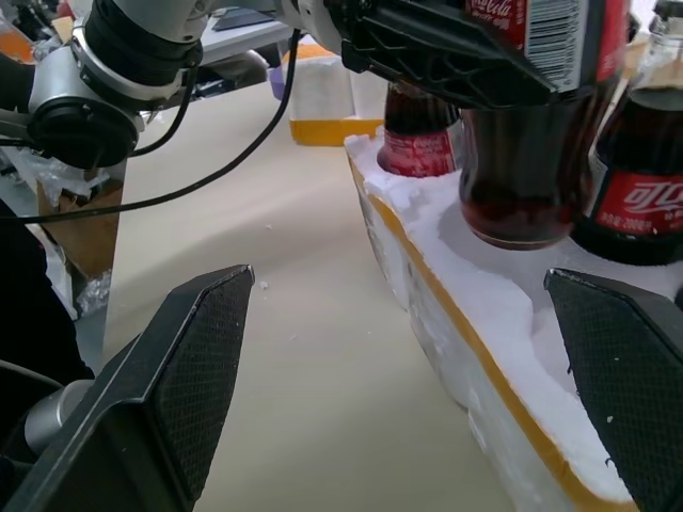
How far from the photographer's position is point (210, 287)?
0.266ft

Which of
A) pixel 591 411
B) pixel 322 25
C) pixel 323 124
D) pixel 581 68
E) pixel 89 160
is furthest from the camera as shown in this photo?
pixel 323 124

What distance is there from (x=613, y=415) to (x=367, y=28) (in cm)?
12.2

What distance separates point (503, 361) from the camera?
0.488ft

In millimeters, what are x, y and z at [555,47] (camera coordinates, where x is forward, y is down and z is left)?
(113, -56, -59)

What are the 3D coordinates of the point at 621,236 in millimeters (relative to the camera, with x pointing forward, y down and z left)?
(205, -9, -139)

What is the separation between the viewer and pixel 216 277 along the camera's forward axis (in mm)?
87

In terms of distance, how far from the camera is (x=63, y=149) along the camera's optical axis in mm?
281

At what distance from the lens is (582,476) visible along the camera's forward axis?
116 millimetres

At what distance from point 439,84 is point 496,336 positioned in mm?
92

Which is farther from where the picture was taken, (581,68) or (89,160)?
(89,160)

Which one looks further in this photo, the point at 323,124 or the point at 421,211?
the point at 323,124

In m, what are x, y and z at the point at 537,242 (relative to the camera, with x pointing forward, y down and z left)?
(0.186, -0.006, -0.088)

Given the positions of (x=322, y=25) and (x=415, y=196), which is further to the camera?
(x=415, y=196)

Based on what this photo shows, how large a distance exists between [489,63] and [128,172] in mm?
548

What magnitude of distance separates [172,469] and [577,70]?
0.136m

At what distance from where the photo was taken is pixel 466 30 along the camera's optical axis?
11.5 cm

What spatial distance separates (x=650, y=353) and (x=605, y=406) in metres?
0.014

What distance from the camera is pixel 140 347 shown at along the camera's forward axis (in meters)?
0.065

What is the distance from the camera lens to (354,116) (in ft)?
1.546

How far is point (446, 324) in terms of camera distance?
7.92 inches

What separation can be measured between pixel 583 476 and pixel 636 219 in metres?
0.134

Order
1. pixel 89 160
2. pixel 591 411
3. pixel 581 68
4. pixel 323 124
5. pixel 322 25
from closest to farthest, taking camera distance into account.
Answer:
pixel 591 411, pixel 581 68, pixel 322 25, pixel 89 160, pixel 323 124
